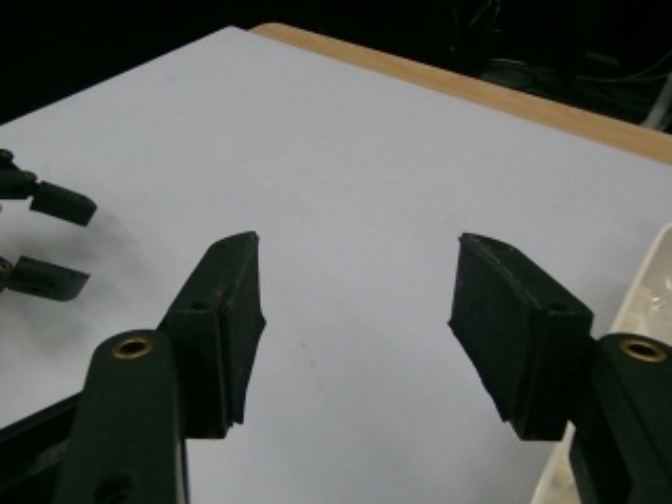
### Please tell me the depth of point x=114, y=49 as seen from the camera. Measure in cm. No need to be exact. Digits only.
100

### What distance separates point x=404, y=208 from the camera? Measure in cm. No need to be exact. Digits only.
36

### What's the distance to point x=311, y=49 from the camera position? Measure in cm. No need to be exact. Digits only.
61

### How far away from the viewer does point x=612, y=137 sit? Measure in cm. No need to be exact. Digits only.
44

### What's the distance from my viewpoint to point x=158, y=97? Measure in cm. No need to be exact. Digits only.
50

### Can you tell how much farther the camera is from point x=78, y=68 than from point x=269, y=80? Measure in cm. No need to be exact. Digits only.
43

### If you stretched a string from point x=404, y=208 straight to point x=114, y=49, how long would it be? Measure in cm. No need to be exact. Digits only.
95

